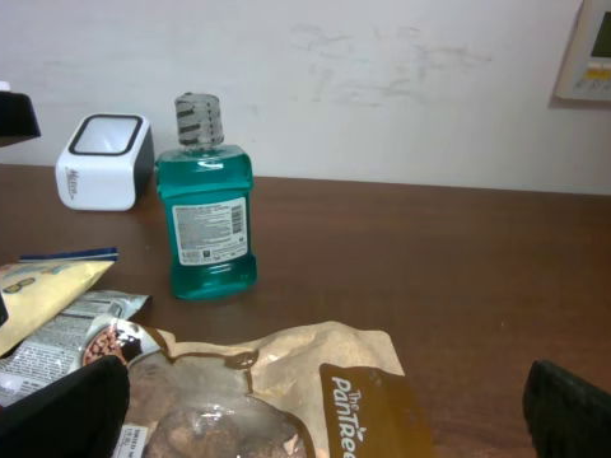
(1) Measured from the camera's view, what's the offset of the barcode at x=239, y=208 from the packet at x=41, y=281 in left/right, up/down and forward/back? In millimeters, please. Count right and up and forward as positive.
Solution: +133, +55, +50
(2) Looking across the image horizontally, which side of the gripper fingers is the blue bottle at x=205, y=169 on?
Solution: left
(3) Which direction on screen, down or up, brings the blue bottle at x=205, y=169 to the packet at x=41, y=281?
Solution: down
